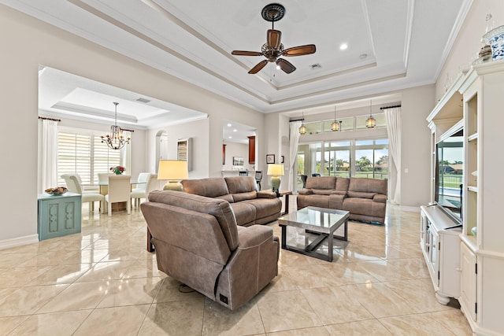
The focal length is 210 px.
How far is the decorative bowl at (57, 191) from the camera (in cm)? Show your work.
Edges: (45, 192), (67, 188)
True size ~ 36.6 cm
Size in the image = sqrt((67 - 45)**2 + (192 - 188)**2) = 22 px
Depth = focal length * true size / size in the image = 210 * 36.6 / 22 = 349.4 cm
